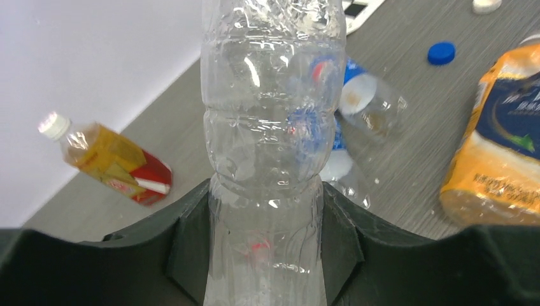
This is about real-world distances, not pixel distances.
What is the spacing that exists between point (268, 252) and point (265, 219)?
1.6 centimetres

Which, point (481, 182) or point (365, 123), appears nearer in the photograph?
point (481, 182)

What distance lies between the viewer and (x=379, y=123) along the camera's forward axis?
11.58 inches

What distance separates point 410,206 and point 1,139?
70.6cm

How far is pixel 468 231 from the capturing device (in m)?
0.04

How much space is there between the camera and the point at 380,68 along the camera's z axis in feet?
1.28

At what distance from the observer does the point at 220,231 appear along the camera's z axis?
0.391 feet

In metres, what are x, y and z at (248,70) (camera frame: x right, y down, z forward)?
(-0.008, -0.031, 0.102)

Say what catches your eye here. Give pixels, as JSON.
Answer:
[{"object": "clear bottle", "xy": [270, 127]}]

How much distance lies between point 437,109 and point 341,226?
11.66 inches

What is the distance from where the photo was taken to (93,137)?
13.68 inches

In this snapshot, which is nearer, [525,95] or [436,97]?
[525,95]

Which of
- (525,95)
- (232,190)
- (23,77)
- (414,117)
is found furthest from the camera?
(23,77)

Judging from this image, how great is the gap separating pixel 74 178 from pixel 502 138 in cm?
73.2

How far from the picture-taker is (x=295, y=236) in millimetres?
118

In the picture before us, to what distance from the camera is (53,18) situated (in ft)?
1.59

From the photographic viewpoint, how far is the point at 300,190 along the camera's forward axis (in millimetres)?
115

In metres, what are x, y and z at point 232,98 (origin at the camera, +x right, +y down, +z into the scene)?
(-0.014, -0.021, 0.104)
